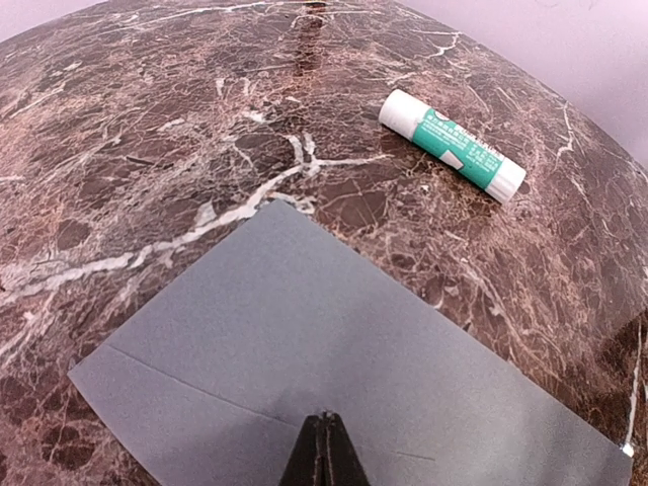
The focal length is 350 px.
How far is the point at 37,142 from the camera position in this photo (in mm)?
146

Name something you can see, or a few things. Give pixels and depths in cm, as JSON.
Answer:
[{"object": "envelope", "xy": [303, 344], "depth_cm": 11.2}, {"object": "glue stick", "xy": [452, 154], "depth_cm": 17.5}]

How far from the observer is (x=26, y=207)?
12.2cm

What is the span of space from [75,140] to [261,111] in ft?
0.351

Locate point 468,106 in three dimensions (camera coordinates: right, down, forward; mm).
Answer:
(122, -110, 245)

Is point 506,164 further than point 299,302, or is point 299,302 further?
point 506,164

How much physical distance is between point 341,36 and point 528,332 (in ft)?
0.930

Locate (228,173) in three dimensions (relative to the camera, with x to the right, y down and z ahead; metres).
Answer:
(-0.040, -0.032, 0.154)

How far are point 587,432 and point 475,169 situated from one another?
14.4 cm

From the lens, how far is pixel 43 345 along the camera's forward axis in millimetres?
93

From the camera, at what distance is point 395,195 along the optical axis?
165 mm

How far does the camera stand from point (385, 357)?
11.4 centimetres

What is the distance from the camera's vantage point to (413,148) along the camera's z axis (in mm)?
192

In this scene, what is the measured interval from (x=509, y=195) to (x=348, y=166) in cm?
8.9

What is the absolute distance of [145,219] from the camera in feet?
0.431

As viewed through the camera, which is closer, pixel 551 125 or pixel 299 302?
pixel 299 302

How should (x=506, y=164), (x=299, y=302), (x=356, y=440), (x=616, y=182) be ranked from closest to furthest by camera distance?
(x=356, y=440) → (x=299, y=302) → (x=506, y=164) → (x=616, y=182)

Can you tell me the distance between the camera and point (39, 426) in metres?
0.077
